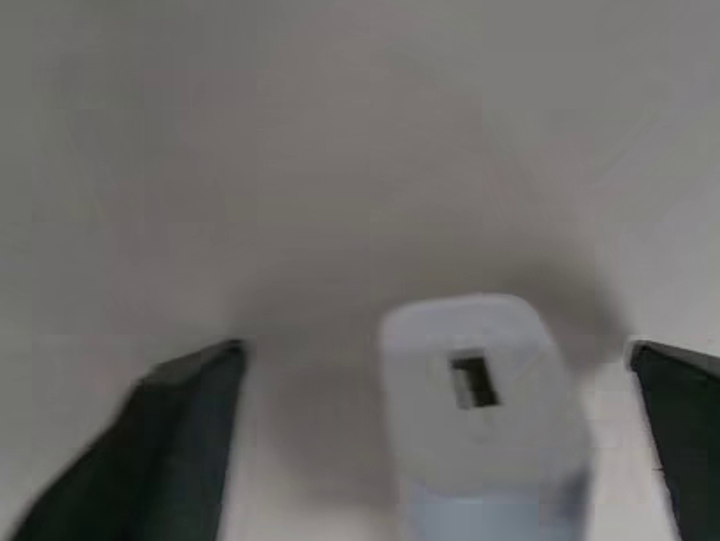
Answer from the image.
What distance separates the spot at (x=465, y=41) from the camera?
Options: 0.046 m | 0.085 m
-> 0.085 m
Depth to the spot at (x=423, y=108), please.
Options: 0.125 m | 0.089 m
-> 0.089 m
In this picture, how far from the camera is the spot at (x=606, y=154)?
Options: 0.023 m | 0.093 m | 0.047 m | 0.187 m
-> 0.093 m
the depth at the spot at (x=550, y=245)?
Options: 0.171 m | 0.100 m
-> 0.100 m
